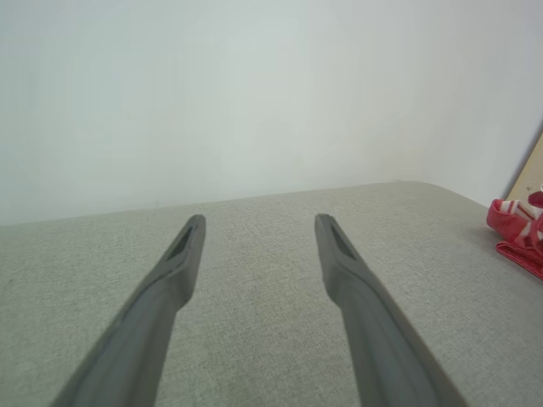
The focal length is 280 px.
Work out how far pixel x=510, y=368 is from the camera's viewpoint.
0.196 m.

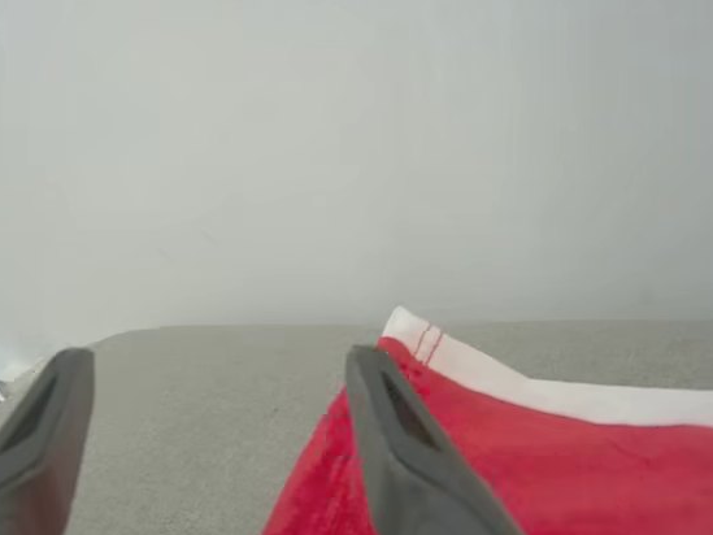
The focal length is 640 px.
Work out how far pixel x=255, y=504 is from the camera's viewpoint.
0.268 m.

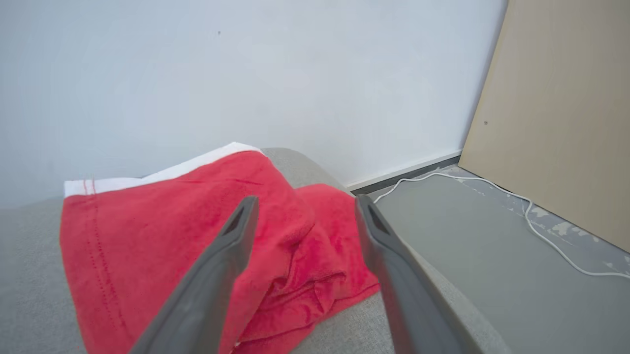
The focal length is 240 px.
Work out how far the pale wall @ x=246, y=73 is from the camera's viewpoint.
0.508 m.

